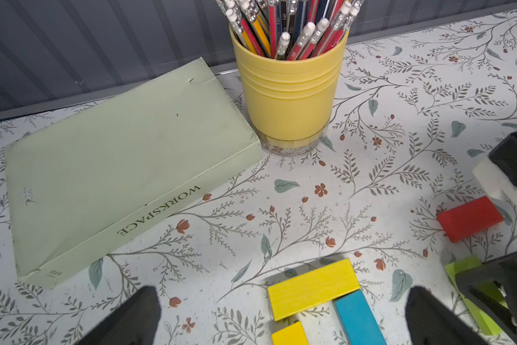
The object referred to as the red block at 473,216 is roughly 6.5 centimeters long.
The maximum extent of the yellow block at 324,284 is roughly 8.9 centimeters.
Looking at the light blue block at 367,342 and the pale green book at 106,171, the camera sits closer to the light blue block.
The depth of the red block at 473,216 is 29.0 centimeters.
